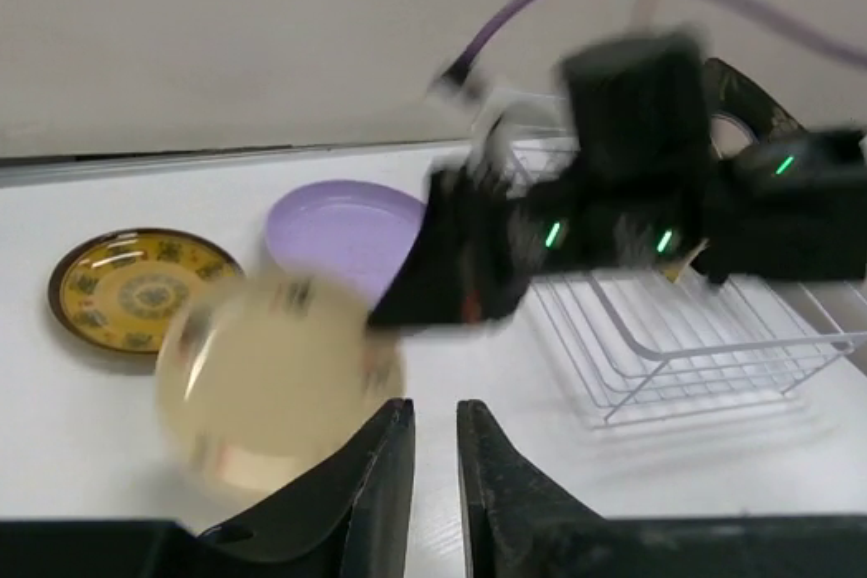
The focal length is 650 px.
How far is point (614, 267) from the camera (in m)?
0.355
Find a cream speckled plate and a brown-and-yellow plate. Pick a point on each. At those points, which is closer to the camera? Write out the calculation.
Cream speckled plate: pixel (272, 371), depth ≈ 39.7 cm
Brown-and-yellow plate: pixel (119, 287), depth ≈ 53.8 cm
Compare the depths: 39.7 < 53.8
Closer: cream speckled plate
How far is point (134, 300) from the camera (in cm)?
53.4
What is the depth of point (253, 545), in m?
0.068
